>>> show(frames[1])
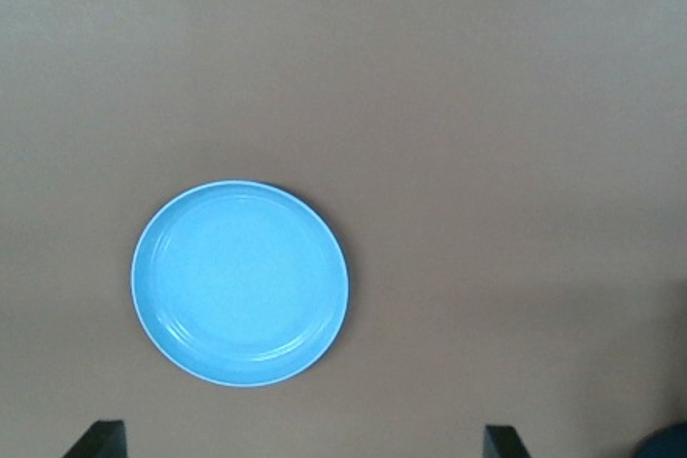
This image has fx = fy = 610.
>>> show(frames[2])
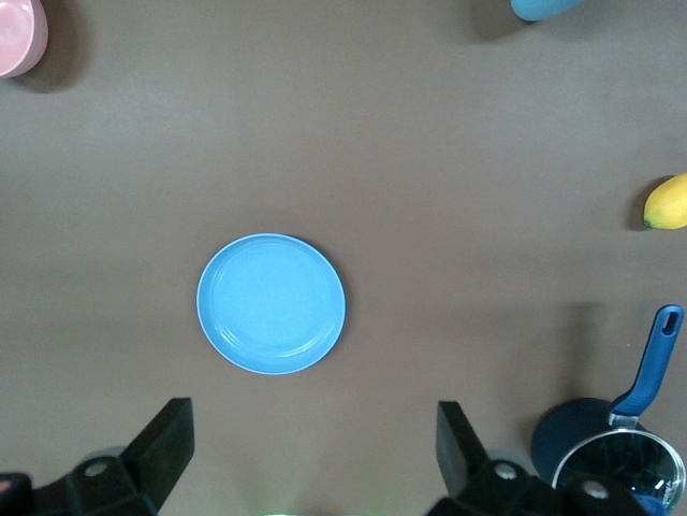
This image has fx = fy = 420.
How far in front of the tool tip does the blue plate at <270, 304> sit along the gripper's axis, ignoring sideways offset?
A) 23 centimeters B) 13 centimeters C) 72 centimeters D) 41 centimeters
D)
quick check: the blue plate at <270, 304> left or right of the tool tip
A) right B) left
B)
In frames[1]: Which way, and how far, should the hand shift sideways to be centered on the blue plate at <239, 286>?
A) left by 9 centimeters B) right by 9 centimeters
A)
